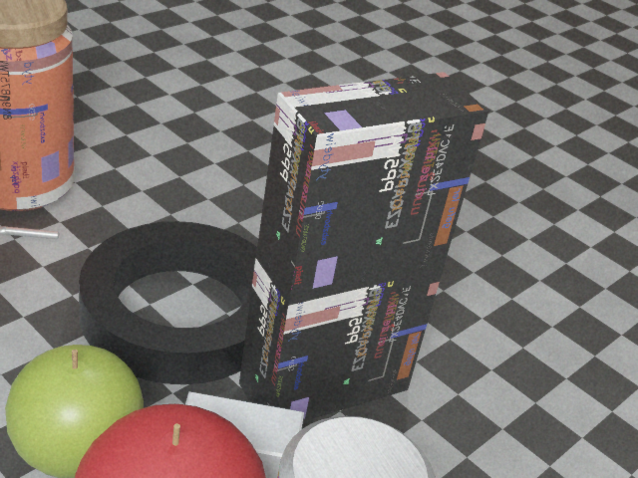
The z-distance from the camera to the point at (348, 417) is 33 cm.
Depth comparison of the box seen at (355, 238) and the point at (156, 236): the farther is the point at (156, 236).
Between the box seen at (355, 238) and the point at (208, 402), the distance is 11 cm.
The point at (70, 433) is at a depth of 42 cm.
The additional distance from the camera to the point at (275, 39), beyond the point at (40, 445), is 44 cm.
